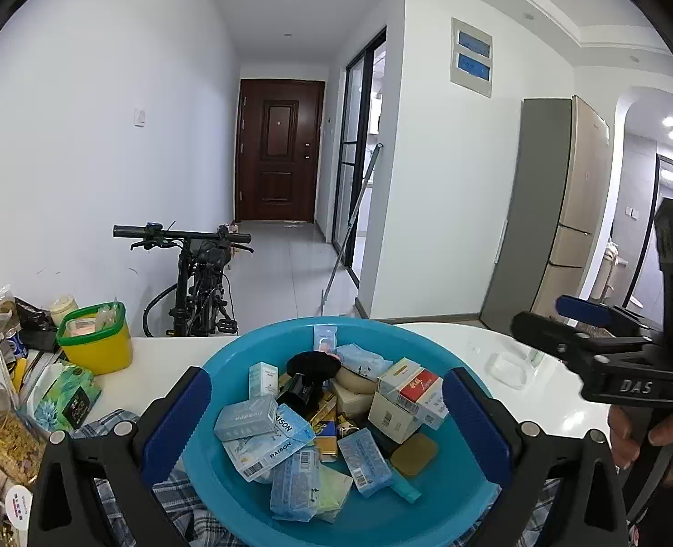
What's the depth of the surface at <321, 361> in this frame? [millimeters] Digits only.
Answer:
336
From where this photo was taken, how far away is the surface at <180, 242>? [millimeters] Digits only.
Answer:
774
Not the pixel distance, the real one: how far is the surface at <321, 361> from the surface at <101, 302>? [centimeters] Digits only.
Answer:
89.8
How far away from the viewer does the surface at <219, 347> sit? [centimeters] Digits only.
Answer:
45.9
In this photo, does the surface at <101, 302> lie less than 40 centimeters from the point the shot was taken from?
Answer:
nope
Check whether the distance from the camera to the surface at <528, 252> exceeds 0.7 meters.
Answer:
yep
